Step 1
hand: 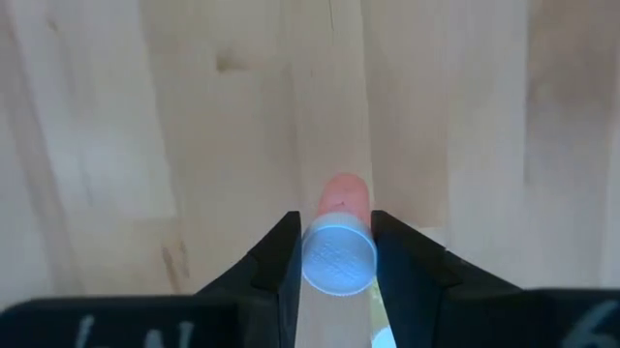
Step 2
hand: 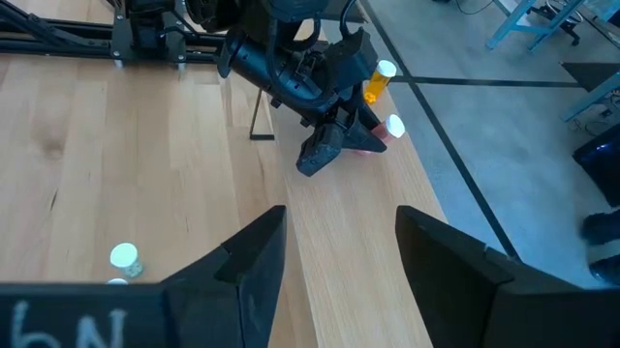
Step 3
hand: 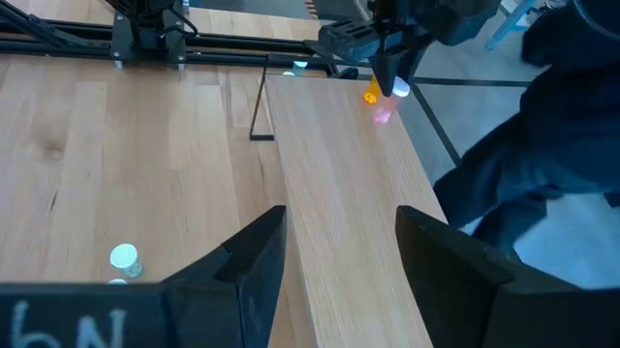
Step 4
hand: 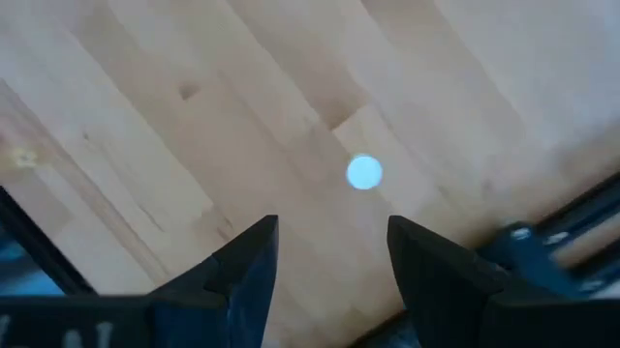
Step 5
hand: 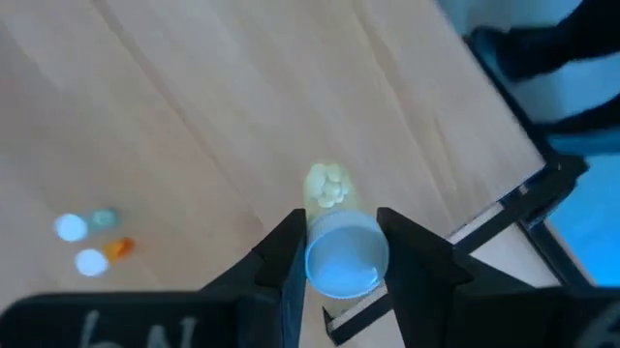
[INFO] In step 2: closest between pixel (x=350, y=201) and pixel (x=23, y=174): pixel (x=350, y=201)
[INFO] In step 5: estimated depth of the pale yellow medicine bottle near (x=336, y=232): 8.4 cm
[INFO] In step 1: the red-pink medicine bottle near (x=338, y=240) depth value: 9.4 cm
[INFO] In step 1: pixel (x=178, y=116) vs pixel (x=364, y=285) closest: pixel (x=364, y=285)
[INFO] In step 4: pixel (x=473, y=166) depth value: 28.7 cm
